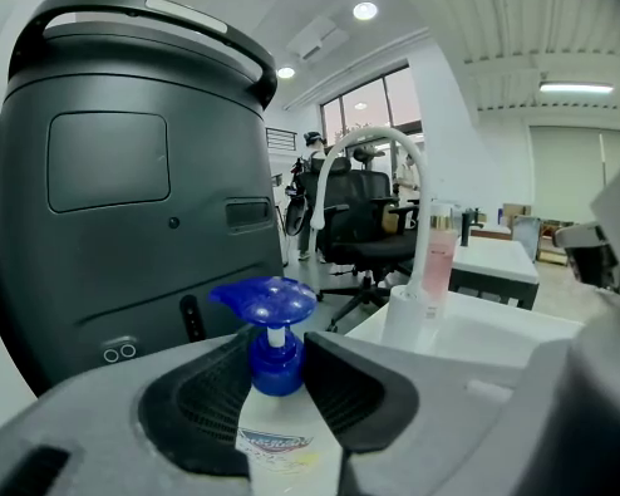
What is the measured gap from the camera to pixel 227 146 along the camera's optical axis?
0.908 feet

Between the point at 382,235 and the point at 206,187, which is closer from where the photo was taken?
the point at 206,187

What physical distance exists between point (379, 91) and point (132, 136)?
270.13 inches

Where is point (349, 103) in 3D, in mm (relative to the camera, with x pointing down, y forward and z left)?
(-4887, 5515, -1502)

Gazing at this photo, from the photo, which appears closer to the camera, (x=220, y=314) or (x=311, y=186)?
(x=220, y=314)

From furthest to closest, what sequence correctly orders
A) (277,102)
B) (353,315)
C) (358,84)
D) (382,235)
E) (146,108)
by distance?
(277,102) > (358,84) > (382,235) > (353,315) > (146,108)

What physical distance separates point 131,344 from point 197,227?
0.20 metres

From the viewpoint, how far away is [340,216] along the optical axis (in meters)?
1.39

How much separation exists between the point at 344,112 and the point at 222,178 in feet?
23.98

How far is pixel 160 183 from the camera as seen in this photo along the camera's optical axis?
194 mm

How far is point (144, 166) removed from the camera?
6.83 inches

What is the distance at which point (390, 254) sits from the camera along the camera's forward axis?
2.960ft

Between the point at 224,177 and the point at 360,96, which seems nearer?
the point at 224,177

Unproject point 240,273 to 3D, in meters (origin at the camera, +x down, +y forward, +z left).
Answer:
(0.046, 0.323, 0.124)

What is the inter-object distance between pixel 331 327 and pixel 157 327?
3.047 feet

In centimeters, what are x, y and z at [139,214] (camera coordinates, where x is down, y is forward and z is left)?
(-4.2, 17.8, 21.2)

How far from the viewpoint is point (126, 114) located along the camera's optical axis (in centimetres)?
13.8

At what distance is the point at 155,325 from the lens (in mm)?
205

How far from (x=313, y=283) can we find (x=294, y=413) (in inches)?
61.79

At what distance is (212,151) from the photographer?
10.00 inches

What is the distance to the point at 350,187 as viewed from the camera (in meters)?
1.48

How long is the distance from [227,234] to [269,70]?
0.34m

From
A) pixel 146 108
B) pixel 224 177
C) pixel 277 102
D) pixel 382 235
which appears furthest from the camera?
pixel 277 102
